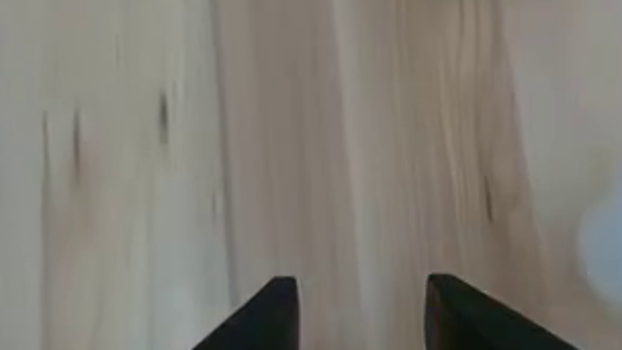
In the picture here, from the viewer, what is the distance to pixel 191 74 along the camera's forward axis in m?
0.19

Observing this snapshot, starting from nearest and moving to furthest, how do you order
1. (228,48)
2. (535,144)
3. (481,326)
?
(481,326) → (535,144) → (228,48)

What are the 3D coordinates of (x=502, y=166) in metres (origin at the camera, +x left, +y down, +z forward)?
(-0.047, -0.002, 0.166)

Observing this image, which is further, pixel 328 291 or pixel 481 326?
pixel 328 291

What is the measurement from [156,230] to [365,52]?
0.241 feet

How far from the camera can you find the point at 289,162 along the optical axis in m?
0.17

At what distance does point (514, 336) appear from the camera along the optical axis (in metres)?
0.08

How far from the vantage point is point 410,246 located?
0.542 ft

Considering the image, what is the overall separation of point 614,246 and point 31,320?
0.496ft

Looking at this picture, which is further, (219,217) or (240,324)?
(219,217)

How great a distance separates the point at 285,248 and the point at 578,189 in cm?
7.3

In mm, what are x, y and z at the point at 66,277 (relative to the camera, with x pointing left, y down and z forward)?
(67, 28, 179)

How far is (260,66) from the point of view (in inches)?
7.19

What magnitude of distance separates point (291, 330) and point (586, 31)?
0.12m

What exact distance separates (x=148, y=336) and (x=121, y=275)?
18 mm

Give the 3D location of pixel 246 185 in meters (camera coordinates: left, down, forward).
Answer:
(0.017, 0.003, 0.176)

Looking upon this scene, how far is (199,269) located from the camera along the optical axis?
6.82 inches

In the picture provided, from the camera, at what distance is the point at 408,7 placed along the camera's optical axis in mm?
179

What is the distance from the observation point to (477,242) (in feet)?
0.53

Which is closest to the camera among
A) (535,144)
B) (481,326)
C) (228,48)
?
(481,326)

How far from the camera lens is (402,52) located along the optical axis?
176 mm

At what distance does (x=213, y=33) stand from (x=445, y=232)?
0.08m

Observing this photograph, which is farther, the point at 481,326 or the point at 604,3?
the point at 604,3
